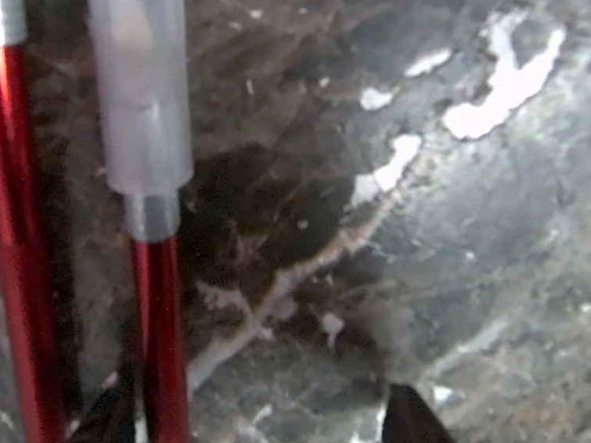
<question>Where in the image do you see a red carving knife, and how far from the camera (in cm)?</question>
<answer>(162,394), 9.6 cm</answer>
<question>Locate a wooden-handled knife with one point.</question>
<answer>I can't find the wooden-handled knife in this picture.</answer>
